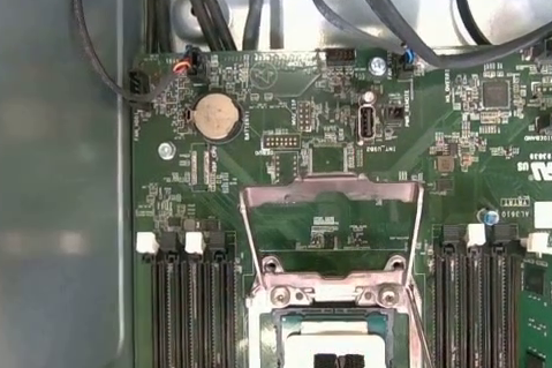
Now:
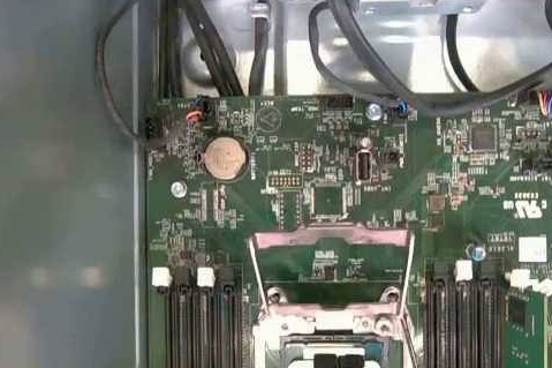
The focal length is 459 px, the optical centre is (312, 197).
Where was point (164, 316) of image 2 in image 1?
[150, 288]
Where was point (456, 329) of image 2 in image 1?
[467, 301]
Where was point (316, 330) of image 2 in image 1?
[314, 302]
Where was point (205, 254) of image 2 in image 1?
[195, 220]
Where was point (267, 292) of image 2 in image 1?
[262, 261]
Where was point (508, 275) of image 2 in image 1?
[524, 239]
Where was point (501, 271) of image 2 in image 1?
[516, 238]
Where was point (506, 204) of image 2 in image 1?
[520, 166]
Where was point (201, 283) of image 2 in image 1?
[189, 249]
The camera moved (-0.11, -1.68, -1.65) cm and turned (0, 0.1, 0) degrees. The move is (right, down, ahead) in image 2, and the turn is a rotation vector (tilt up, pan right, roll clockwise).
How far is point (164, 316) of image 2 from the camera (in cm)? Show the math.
Same point in image 1: (150, 288)
Lens distortion: small
Without the rotation = (150, 288) rotated by (0, -0.1, 0) degrees = (149, 288)
Parallax in y = 288 - 316 = -28 px
Pixels from centre = 288 - 197 = 91 px
Depth = (focal length · move down - pixels from centre · move ahead) / parallax = (459 · (-1.68) - 91 · (-1.65)) / (-28) = (-771.12 - (-150.15)) / (-28) = -620.97 / (-28) = 22.2 cm
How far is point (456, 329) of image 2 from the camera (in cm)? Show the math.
Same point in image 1: (467, 301)
Lens distortion: small
Without the rotation = (467, 301) rotated by (0, -0.1, 0) degrees = (466, 301)
Parallax in y = 301 - 329 = -28 px
Pixels from centre = 301 - 197 = 104 px
Depth = (focal length · move down - pixels from centre · move ahead) / parallax = (459 · (-1.68) - 104 · (-1.65)) / (-28) = (-771.12 - (-171.6)) / (-28) = -599.52 / (-28) = 21.4 cm
